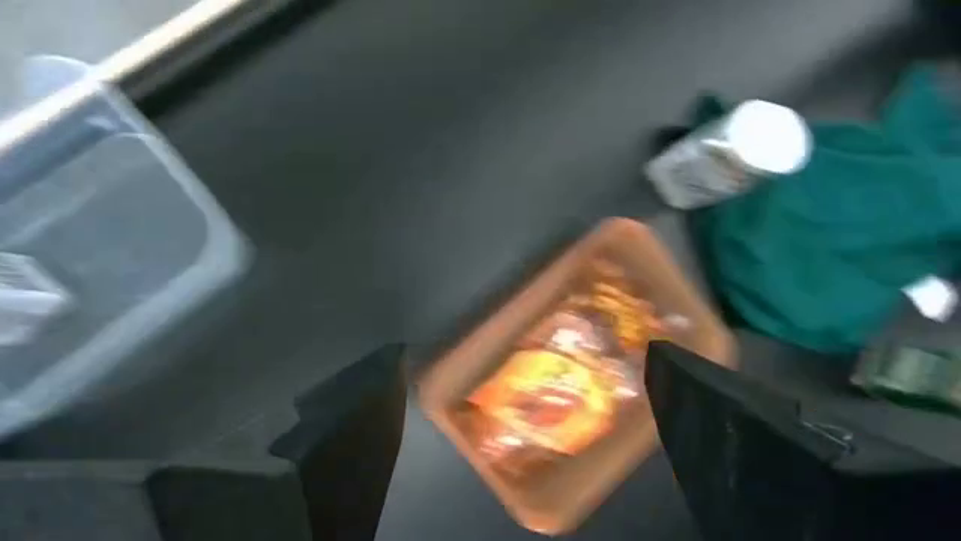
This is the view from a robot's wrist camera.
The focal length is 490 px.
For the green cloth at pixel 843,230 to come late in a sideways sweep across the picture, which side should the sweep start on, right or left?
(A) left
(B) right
(A) left
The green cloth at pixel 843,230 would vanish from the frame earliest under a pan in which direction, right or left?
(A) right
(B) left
(B) left
